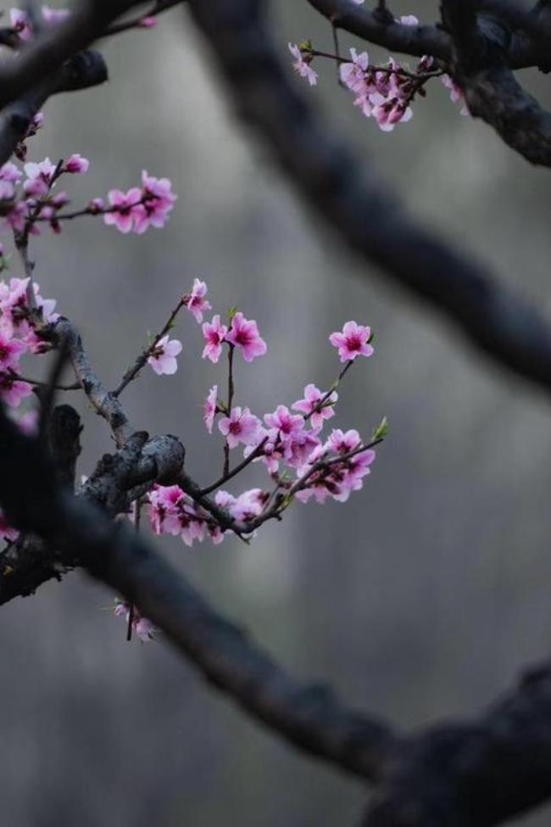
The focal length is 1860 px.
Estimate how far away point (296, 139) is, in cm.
94.8
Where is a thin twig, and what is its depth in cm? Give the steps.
Pixel: (149, 349)
Endpoints: (114, 396), (186, 297)
Size in the image = √((186 − 114)² + (396 − 297)²) = 122 px
True size ≈ 10.4 cm
Depth = focal length × true size ÷ size in the image = 1860 × 10.4 ÷ 122 = 158.6 cm
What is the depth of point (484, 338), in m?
0.940
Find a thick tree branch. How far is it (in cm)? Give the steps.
Pixel: (94, 384)
Endpoints: (58, 321), (126, 438)
Size in the image = √((126 − 58)² + (438 − 321)²) = 135 px
True size ≈ 11.2 cm
Depth = focal length × true size ÷ size in the image = 1860 × 11.2 ÷ 135 = 154.3 cm
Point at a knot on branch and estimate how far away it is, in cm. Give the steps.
Pixel: (133, 471)
Endpoints: (85, 499), (180, 442)
Size in the image = √((180 − 85)² + (499 − 442)²) = 111 px
True size ≈ 8.4 cm
Depth = focal length × true size ÷ size in the image = 1860 × 8.4 ÷ 111 = 140.8 cm
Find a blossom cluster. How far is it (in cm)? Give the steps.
Pixel: (264, 433)
Endpoints: (246, 533), (256, 324)
Size in the image = √((256 − 246)² + (533 − 324)²) = 209 px
True size ≈ 18.7 cm
Depth = focal length × true size ÷ size in the image = 1860 × 18.7 ÷ 209 = 166.4 cm
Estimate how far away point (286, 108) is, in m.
0.955
